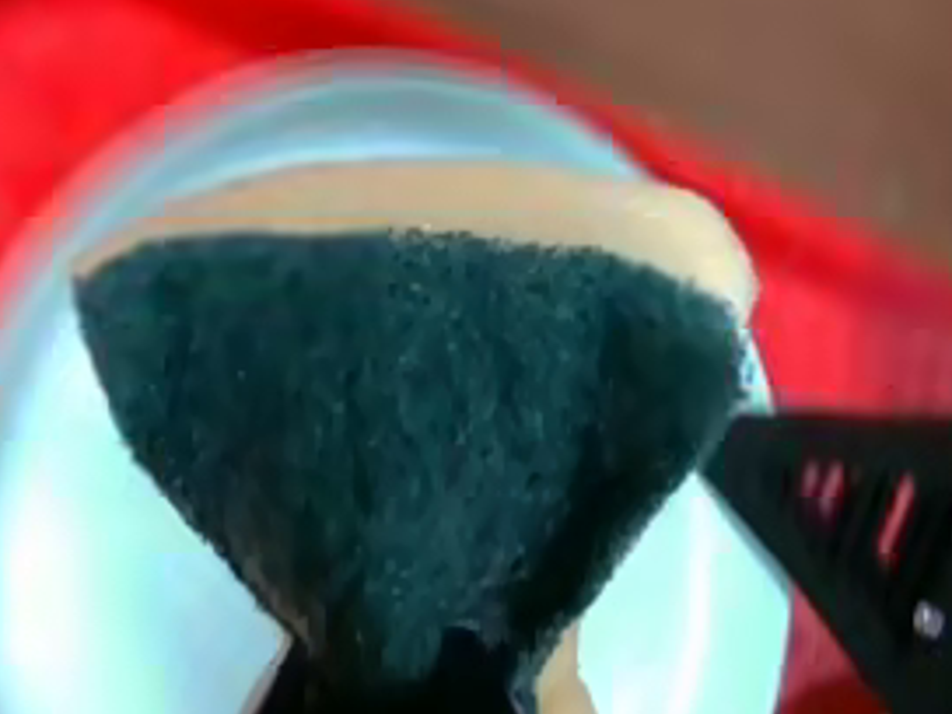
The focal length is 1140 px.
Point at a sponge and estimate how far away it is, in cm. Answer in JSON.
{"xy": [425, 407], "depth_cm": 7.9}
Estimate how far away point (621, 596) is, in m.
0.27
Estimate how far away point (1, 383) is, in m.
0.21
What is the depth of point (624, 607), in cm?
27.3
